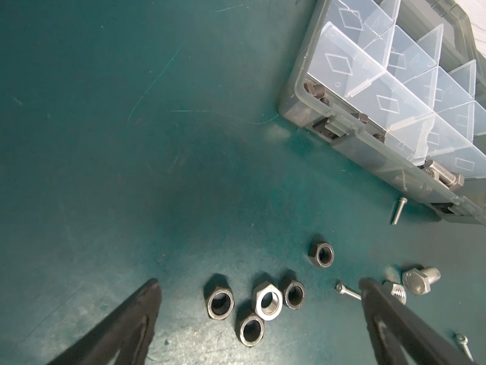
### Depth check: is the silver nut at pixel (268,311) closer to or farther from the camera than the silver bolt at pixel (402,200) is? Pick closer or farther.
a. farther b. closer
b

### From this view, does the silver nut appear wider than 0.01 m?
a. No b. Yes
b

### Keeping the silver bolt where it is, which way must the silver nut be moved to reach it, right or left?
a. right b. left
a

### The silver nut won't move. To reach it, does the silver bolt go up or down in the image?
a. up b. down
b

